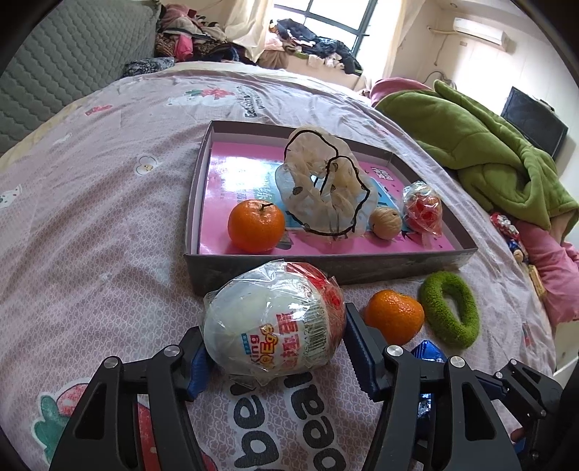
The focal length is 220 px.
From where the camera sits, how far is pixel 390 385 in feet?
0.20

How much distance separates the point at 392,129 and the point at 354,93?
2.809ft

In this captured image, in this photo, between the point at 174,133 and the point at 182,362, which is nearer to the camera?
the point at 182,362

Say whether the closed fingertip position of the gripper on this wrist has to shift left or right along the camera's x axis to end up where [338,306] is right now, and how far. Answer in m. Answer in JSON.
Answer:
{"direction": "right", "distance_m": 0.023}

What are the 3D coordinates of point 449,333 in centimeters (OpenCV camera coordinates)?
(12.0, 6.2, 12.3)

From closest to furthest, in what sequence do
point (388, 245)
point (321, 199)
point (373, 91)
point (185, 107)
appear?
point (321, 199) < point (388, 245) < point (185, 107) < point (373, 91)

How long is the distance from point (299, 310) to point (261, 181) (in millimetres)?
167

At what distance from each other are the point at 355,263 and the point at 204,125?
0.935 feet

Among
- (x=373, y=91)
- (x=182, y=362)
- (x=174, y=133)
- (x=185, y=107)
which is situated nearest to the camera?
(x=182, y=362)

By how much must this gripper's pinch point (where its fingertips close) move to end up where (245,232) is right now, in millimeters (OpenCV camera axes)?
(-25, -45, 5)

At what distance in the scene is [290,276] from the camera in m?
0.09

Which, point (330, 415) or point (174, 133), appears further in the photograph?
point (174, 133)

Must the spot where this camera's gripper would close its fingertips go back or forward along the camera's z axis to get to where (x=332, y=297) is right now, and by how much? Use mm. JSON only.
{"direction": "back", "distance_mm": 37}

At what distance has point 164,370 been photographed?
0.06 metres

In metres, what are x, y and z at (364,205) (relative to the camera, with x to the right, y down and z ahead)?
(0.065, -0.035, 0.174)

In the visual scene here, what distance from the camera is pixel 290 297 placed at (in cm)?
8.2

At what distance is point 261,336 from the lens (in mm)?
73

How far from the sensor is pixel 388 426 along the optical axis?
0.04m

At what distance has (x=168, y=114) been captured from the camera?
0.28 meters

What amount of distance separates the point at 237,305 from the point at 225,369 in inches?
1.13

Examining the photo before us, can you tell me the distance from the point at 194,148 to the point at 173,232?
0.454ft

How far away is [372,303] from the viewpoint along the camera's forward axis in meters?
0.13

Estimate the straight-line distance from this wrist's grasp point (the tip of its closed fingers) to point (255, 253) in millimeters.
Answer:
40

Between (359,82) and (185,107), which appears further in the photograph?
(359,82)

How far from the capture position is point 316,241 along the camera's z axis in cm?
17.7

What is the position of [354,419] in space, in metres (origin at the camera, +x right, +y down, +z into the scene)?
(0.037, 0.093, 0.091)

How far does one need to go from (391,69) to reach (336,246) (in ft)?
9.91
